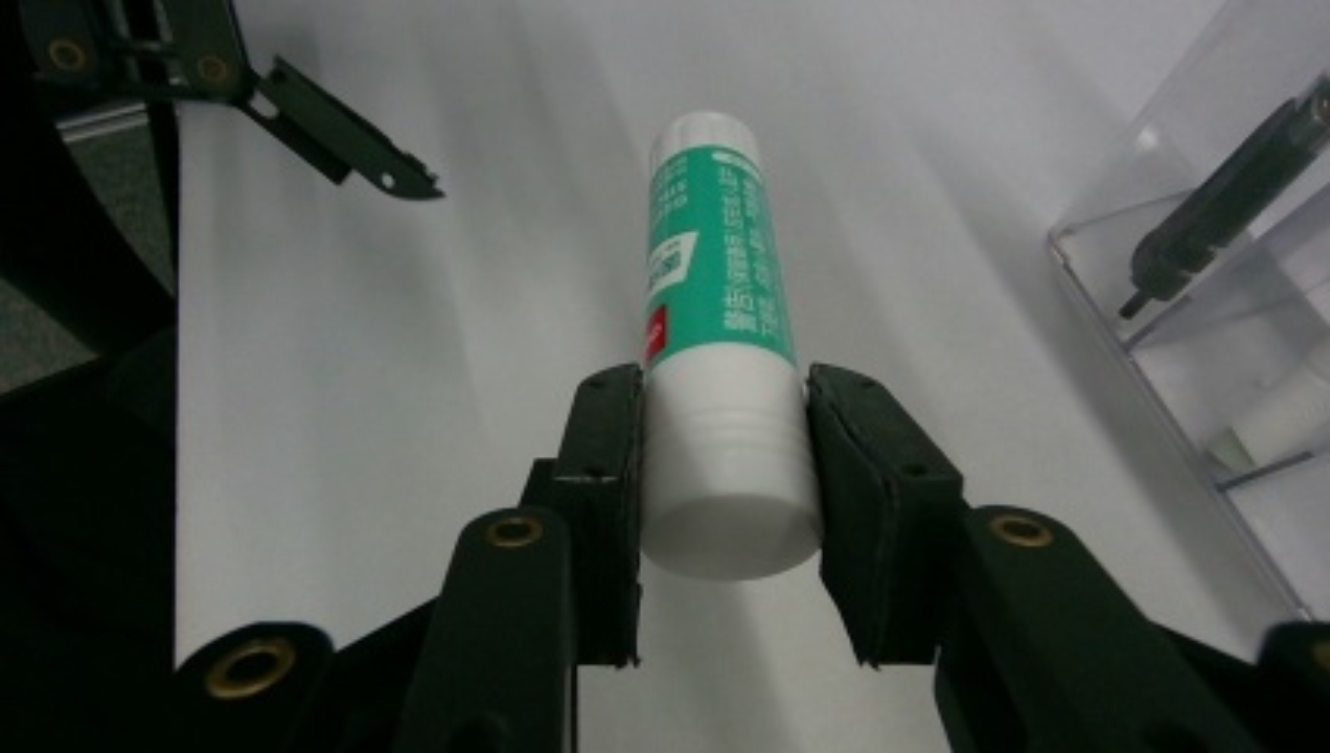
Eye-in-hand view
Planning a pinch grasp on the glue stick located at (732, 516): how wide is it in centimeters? 1.9 cm
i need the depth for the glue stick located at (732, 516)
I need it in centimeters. 7.7 cm
